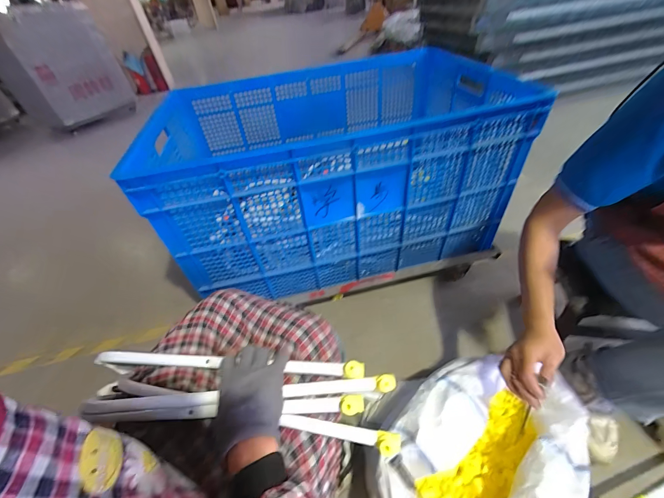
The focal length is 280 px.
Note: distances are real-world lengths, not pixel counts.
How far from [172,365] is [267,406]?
19.4 cm

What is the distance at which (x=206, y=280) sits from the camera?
81.8cm

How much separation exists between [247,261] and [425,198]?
0.538 meters

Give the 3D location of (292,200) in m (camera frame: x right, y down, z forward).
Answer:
(-0.097, -0.119, 0.686)

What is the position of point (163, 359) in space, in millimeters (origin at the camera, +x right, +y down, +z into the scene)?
(-261, 170, 434)

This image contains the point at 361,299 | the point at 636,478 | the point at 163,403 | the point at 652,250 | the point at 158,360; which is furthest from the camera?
the point at 361,299

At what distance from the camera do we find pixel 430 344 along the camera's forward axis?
92.0cm

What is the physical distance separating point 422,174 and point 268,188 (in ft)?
1.310

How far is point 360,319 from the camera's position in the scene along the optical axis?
1013 mm

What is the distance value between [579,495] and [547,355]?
242mm

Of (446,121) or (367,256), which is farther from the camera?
(367,256)

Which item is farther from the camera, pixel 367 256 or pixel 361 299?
pixel 361 299

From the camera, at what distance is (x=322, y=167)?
0.649 meters

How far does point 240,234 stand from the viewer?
2.396 feet

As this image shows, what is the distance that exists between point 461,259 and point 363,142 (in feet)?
2.000

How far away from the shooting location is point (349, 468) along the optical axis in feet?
2.106

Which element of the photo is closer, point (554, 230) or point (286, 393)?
point (286, 393)

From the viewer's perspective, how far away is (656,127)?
0.425 m

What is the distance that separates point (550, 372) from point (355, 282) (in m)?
0.575

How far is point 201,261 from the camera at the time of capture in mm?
770

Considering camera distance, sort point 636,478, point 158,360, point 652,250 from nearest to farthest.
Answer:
1. point 158,360
2. point 652,250
3. point 636,478

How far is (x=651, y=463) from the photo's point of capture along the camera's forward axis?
2.089 ft

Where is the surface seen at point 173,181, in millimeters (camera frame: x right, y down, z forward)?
(-337, -145, 598)
